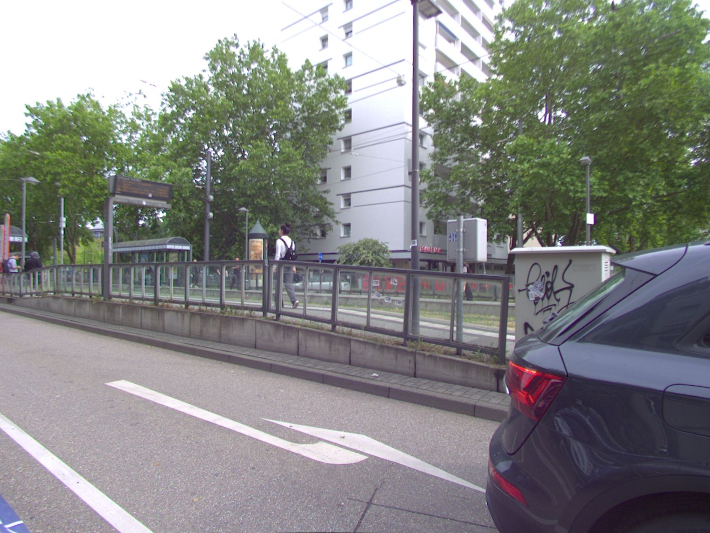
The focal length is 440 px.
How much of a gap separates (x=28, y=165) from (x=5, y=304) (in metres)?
31.2

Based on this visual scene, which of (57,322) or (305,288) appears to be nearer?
(305,288)

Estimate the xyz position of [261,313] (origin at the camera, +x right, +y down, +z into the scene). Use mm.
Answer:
(-1667, 814, 7756)

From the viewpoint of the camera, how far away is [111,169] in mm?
47285

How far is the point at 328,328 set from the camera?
21.2ft

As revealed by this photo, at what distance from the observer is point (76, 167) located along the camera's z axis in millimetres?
38073

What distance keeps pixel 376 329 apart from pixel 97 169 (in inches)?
1672

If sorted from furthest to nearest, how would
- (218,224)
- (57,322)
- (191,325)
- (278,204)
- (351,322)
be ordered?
1. (218,224)
2. (278,204)
3. (57,322)
4. (191,325)
5. (351,322)

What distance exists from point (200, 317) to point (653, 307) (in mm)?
7626

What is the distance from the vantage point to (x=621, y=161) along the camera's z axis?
2680 cm

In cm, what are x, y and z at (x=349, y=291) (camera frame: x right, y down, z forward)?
(-25, 109, 2024)

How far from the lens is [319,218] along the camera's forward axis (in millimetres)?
41214

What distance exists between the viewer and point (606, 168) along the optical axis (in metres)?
26.9

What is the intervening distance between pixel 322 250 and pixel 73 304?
33736 mm

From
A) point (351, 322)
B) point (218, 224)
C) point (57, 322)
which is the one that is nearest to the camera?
point (351, 322)

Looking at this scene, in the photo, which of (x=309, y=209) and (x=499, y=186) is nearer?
(x=499, y=186)

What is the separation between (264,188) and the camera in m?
35.9

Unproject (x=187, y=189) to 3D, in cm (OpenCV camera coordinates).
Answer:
(-1440, -644, 3734)

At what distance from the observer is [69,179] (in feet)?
122

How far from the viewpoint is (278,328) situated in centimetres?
680

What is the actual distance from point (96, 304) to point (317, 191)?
105 feet

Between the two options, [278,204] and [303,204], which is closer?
[278,204]

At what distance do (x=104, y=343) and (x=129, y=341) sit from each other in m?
0.49
